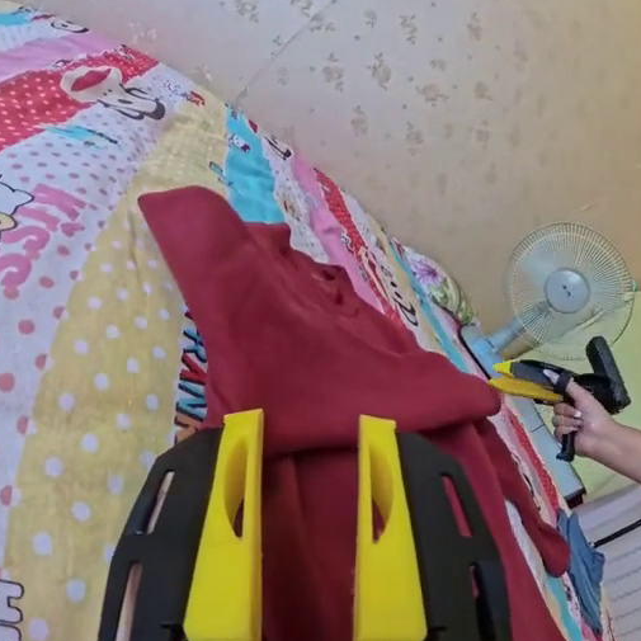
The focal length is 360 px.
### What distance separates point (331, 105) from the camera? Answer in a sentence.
Seen from the camera, point (331, 105) lies at a depth of 1.25 metres.

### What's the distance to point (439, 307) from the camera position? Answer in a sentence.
The estimated depth of point (439, 307) from the camera is 1.47 metres.

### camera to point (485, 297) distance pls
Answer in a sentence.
From the look of it, point (485, 297) is 2.04 metres from the camera.

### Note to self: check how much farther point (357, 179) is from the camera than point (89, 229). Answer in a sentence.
Point (357, 179) is more remote from the camera than point (89, 229) by 1.19 metres.

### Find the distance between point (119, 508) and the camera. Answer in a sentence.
The distance between the camera and point (119, 508) comes out to 0.15 metres.

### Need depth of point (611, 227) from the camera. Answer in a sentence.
In this image, the depth of point (611, 227) is roughly 1.81 metres.

